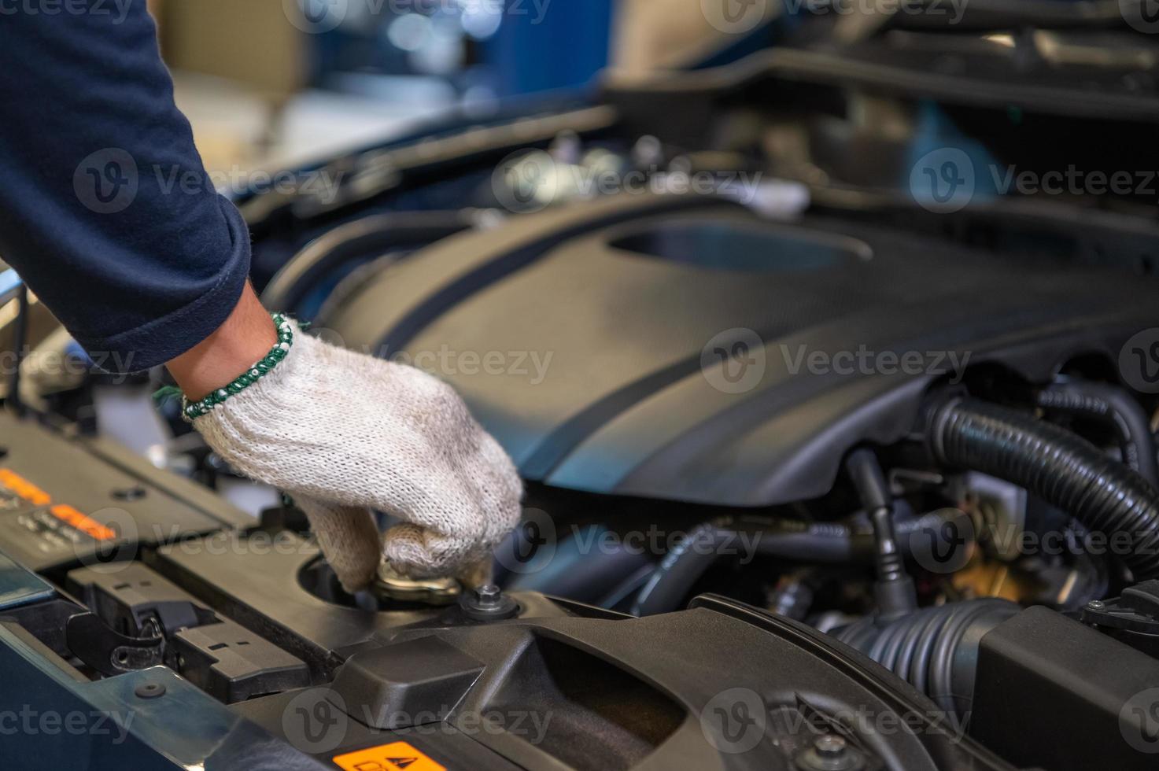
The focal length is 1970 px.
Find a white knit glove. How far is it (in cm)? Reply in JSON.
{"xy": [372, 462], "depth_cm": 87.6}
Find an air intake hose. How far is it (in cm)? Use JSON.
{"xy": [933, 647], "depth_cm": 89.3}
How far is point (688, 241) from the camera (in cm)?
129.2
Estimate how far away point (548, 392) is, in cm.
104.0
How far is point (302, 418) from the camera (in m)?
0.877
